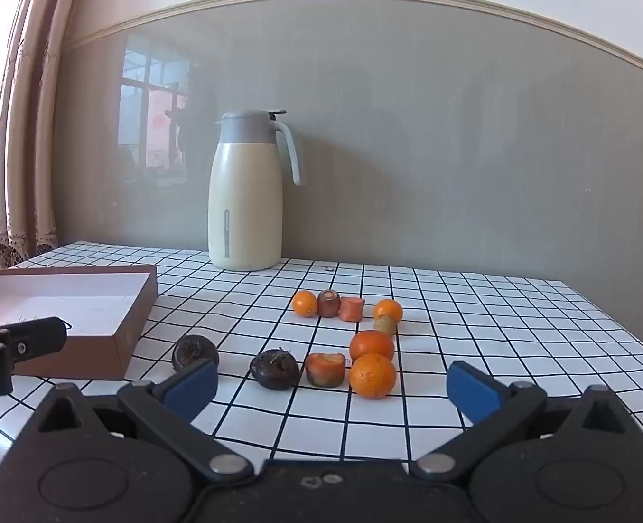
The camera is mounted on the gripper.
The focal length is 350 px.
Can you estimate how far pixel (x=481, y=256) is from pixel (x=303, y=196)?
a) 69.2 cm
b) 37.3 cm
b
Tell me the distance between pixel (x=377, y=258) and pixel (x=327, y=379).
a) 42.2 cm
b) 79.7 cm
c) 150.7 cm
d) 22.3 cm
a
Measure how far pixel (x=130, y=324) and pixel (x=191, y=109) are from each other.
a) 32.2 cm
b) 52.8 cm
b
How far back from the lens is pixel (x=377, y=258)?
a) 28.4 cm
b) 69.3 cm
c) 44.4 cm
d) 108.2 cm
b
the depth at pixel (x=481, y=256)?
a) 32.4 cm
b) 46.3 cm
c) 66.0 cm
c
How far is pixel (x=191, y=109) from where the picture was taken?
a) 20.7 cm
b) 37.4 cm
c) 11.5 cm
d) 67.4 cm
d
